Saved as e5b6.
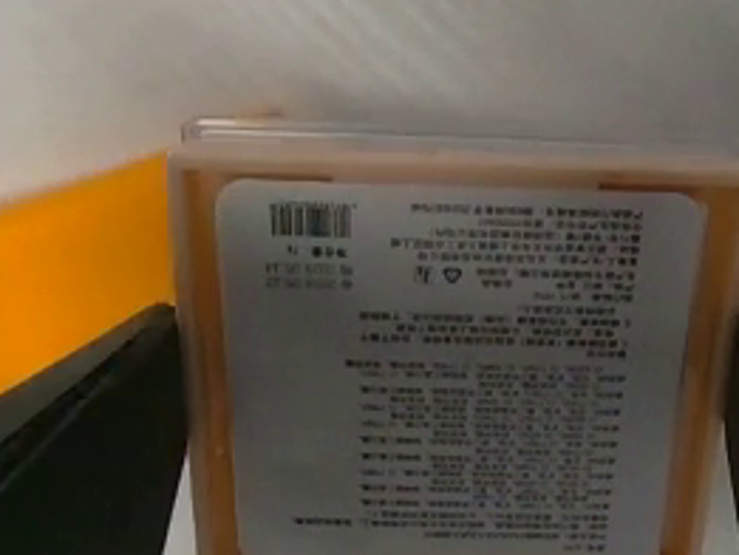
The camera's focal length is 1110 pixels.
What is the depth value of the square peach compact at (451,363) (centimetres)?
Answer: about 14.0cm
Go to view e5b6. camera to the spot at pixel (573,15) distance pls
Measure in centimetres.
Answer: about 17.3cm
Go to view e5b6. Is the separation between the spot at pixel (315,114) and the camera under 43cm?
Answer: yes
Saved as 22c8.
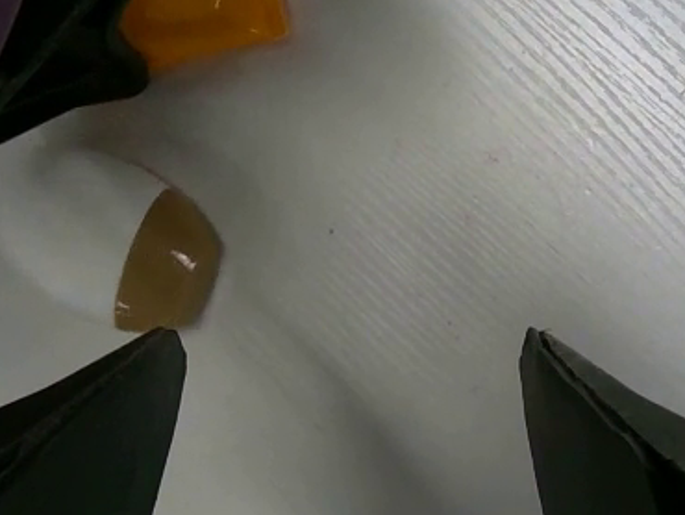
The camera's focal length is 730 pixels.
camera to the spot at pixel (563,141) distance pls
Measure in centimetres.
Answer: about 22.9cm
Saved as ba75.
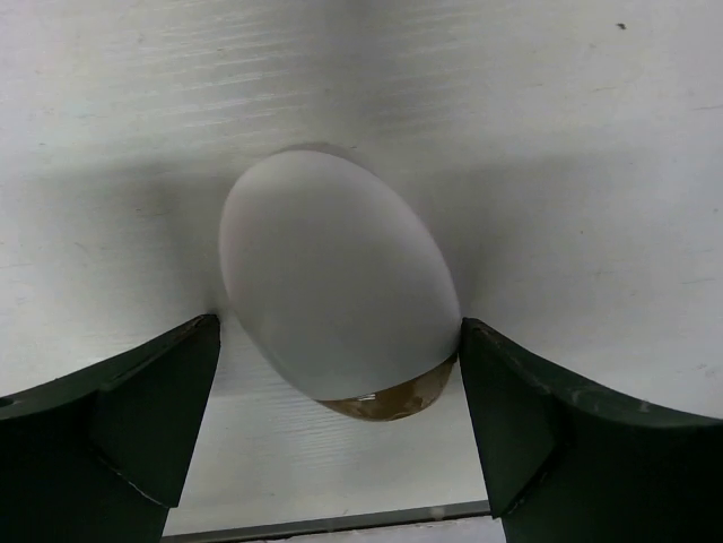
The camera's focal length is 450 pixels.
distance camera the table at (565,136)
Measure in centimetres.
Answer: about 11.7cm
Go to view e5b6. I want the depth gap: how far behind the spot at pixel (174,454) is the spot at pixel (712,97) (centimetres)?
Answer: about 2.9cm
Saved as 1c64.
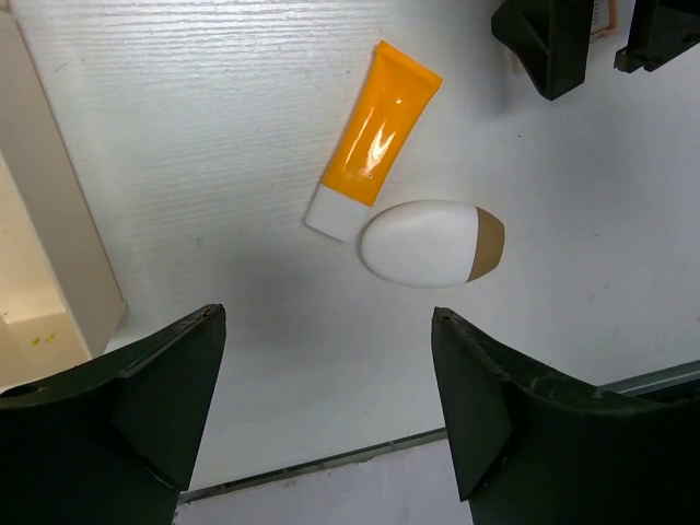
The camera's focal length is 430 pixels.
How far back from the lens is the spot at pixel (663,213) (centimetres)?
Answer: about 34.6cm
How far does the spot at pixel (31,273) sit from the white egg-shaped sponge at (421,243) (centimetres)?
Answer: about 23.9cm
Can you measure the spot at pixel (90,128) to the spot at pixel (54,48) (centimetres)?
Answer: about 4.0cm
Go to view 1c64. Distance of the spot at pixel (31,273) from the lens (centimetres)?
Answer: about 25.1cm
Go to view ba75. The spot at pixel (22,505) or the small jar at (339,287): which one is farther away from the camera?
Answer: the small jar at (339,287)
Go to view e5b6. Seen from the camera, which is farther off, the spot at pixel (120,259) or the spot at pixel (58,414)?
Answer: the spot at pixel (120,259)
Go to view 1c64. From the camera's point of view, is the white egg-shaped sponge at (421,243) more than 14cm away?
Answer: yes
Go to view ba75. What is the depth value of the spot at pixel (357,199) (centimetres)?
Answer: about 11.9cm
